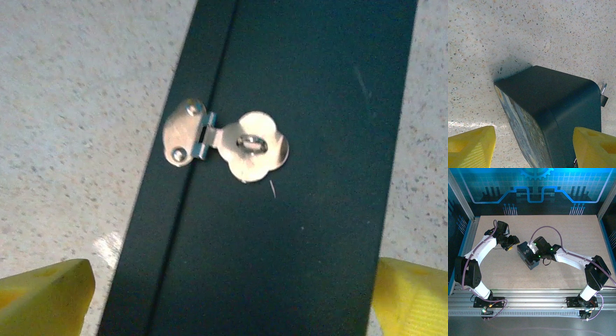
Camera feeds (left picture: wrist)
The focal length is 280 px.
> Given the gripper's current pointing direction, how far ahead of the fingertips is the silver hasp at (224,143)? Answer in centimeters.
1.3
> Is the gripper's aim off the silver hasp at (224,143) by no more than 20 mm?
no
